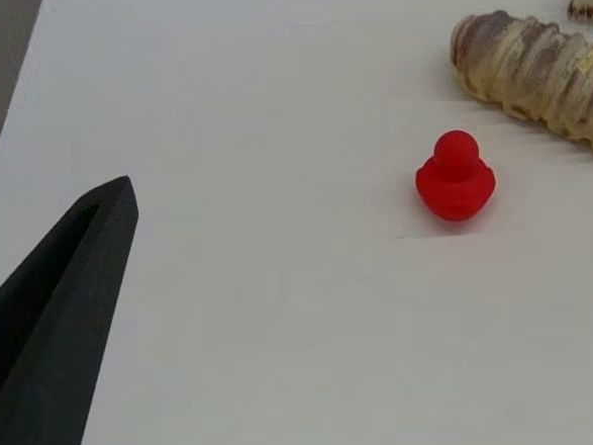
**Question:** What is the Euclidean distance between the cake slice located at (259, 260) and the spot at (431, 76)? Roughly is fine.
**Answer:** I don't see the cake slice anywhere in the frame.

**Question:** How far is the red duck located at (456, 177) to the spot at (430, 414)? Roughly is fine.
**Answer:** 13 centimeters.

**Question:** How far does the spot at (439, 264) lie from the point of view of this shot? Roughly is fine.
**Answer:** 37 centimeters.

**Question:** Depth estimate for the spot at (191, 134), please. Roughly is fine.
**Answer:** 46 centimeters.

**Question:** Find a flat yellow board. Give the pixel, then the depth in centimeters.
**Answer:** I don't see the flat yellow board anywhere in the frame.

